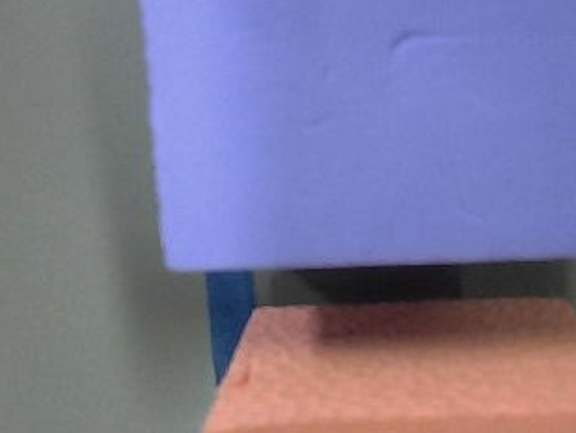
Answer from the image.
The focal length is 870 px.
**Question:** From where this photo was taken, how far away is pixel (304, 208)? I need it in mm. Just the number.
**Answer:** 121

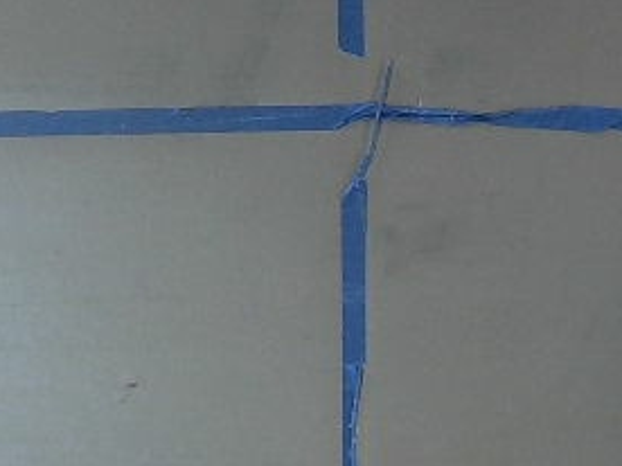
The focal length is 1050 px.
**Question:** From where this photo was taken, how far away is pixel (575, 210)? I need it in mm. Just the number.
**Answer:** 421

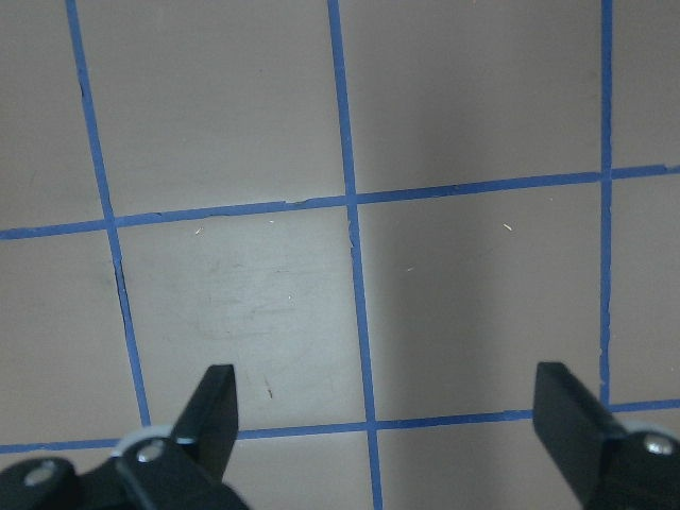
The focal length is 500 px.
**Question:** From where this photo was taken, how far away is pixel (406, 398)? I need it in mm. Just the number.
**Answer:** 517

